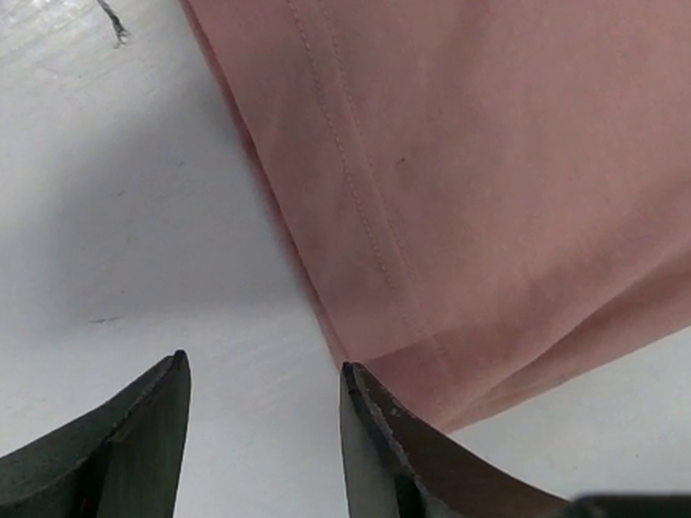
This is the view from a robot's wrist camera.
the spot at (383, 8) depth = 15.0 centimeters
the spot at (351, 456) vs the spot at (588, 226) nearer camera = the spot at (351, 456)
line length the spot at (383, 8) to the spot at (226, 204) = 6.0 centimeters
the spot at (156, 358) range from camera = 17.6 centimeters
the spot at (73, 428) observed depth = 9.4 centimeters
